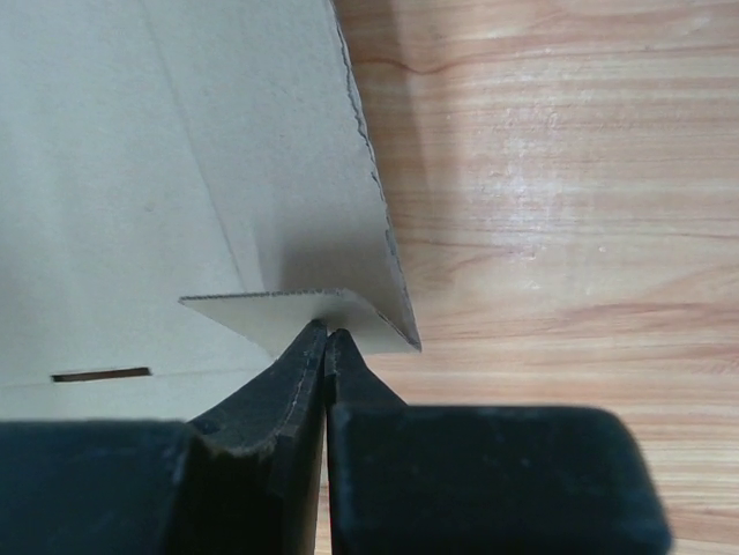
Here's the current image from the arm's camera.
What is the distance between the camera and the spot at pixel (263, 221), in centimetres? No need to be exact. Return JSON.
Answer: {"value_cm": 18}
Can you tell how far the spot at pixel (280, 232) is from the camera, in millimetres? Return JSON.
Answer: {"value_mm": 181}
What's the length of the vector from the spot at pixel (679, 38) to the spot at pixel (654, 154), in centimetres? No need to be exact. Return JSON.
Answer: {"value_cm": 3}
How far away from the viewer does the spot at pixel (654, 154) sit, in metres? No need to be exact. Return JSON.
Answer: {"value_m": 0.16}
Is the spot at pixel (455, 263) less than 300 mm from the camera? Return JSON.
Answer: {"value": true}
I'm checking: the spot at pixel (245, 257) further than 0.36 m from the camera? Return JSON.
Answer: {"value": false}
